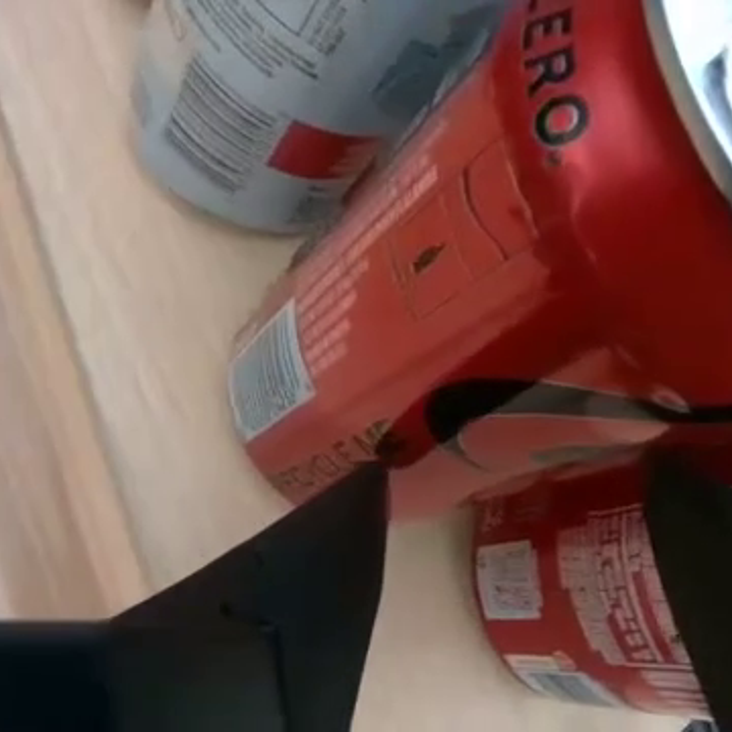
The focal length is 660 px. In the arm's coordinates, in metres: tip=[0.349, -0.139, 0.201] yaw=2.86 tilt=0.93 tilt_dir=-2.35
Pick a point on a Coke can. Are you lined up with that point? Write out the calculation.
Coke can: pixel (582, 285)
Spot straight below the gripper: (524, 481)
Gap right in the image ≈ -0.018 m (as if seen from straight overhead; perspective puts the point's pixel right of the landing spot)
Gap up in the image ≈ 0.013 m
Image right, in the arm's axes = (cos(yaw), sin(yaw)) = (cos(2.86), sin(2.86)) = (-0.961, 0.278)
Image up, in the arm's axes = (-sin(yaw), cos(yaw)) = (-0.278, -0.961)
Move = gap right * image right + gap up * image up = -0.018 * (-0.961, 0.278) + 0.013 * (-0.278, -0.961) = (0.014, -0.017) m
New position = tip + move = (0.349, -0.139) + (0.014, -0.017) = (0.363, -0.156) m
Length of the move = sqrt(0.014^2 + (-0.017)^2) = 0.022 m
Lined up (within 0.02 m)? 0.022 >= 0.02, so no
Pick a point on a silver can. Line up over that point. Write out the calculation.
Silver can: pixel (271, 163)
Spot straight below the gripper: (524, 481)
Gap right in the image ≈ -0.043 m
Gap up in the image ≈ 0.068 m
Image right, in the arm's axes = (cos(yaw), sin(yaw)) = (cos(2.86), sin(2.86)) = (-0.961, 0.278)
Image up, in the arm's axes = (-sin(yaw), cos(yaw)) = (-0.278, -0.961)
Move = gap right * image right + gap up * image up = -0.043 * (-0.961, 0.278) + 0.068 * (-0.278, -0.961) = (0.022, -0.077) m
New position = tip + move = (0.349, -0.139) + (0.022, -0.077) = (0.371, -0.216) m
Length of the move = sqrt(0.022^2 + (-0.077)^2) = 0.080 m
Already lined up (within 0.02 m)? 0.080 >= 0.02, so no
